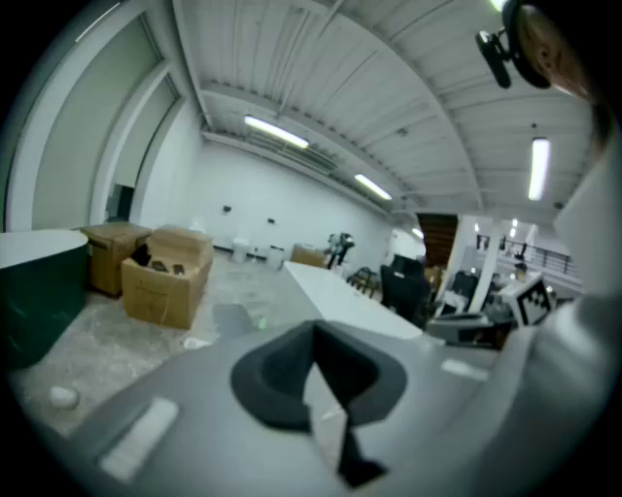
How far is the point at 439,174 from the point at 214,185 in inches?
189.39

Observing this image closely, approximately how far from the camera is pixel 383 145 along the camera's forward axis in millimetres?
2098

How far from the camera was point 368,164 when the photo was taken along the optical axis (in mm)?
2536

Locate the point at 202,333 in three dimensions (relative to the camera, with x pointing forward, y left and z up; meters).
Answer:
(0.903, 0.864, -0.677)

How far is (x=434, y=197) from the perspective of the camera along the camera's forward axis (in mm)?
3009

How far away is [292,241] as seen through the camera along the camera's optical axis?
389.0cm

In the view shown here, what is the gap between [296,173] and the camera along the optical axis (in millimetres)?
3573

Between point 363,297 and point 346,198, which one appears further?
point 346,198

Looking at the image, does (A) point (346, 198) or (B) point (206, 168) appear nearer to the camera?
(B) point (206, 168)

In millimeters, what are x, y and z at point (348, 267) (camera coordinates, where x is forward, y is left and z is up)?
(4472, -1142, -600)

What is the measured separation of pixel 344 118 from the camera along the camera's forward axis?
5.914 feet

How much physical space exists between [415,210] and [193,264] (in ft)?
15.876

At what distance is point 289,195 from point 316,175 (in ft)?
2.831

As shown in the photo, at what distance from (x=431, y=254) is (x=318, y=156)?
4.645 m

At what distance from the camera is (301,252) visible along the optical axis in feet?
10.870

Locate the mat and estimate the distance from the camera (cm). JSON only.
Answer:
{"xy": [230, 317], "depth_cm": 122.9}

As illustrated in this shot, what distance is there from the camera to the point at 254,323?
1.277 meters

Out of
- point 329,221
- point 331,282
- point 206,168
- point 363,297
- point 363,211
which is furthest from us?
point 363,211
